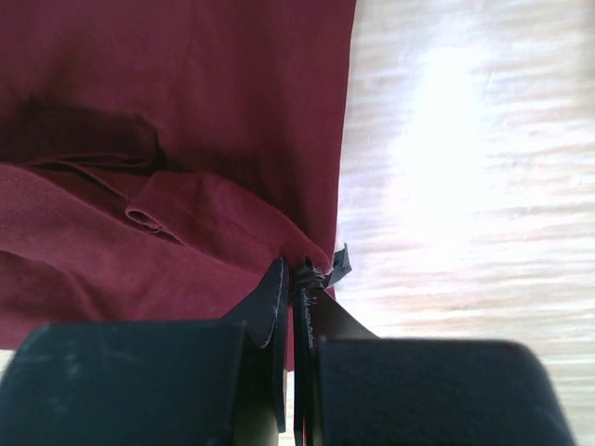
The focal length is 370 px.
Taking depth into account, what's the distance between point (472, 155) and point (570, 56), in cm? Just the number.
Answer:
5.9
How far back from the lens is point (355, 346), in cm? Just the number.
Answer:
3.3
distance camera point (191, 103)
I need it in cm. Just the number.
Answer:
17.7
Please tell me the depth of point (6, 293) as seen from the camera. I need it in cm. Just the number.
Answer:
21.9
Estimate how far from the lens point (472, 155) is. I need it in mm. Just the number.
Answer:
192
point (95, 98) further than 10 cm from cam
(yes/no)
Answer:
yes
